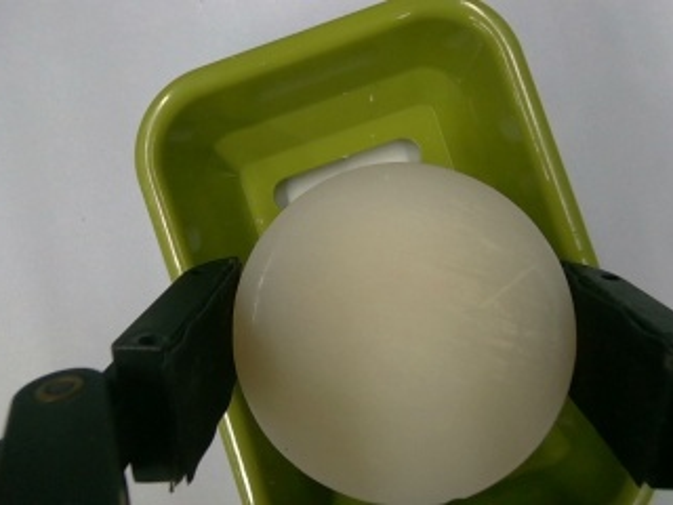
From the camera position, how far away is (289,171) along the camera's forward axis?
131 mm

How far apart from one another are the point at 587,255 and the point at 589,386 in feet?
0.089

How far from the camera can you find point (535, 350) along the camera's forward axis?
0.243ft

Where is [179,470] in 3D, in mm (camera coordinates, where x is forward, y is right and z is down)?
(69, -23, 33)

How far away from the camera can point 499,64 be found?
4.05 inches

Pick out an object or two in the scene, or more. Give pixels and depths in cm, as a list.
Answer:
- green tray (223, 137): 12.2 cm
- cream-white ball (404, 329): 7.3 cm

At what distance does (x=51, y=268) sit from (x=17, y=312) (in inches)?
0.71

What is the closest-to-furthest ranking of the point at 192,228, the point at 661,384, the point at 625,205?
1. the point at 661,384
2. the point at 192,228
3. the point at 625,205

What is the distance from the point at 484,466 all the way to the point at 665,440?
1.05 inches

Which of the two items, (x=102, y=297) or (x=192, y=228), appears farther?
(x=102, y=297)

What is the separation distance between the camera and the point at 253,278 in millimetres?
78

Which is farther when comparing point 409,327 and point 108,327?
point 108,327

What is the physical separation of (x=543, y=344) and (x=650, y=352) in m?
0.015

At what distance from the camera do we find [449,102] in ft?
0.405

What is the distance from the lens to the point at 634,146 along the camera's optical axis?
0.444 ft

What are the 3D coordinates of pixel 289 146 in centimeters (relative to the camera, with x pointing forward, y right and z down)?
(12.9, -1.3, -3.0)

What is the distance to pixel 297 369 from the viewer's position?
0.247 ft

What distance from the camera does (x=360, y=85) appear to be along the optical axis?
0.397ft
